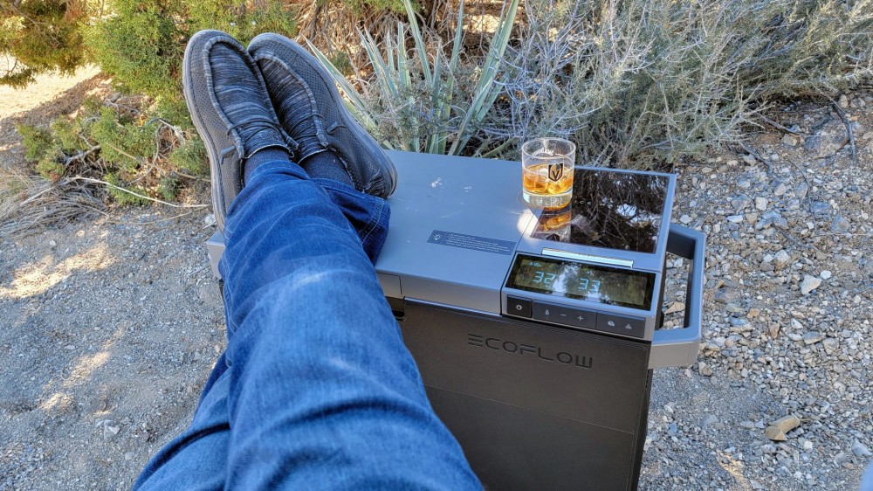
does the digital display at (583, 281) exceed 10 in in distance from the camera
yes
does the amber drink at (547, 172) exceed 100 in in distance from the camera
no
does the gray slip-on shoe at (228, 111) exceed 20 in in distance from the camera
yes
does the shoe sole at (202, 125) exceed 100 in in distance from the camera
no
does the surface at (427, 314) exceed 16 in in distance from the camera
yes
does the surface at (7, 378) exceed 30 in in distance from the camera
yes
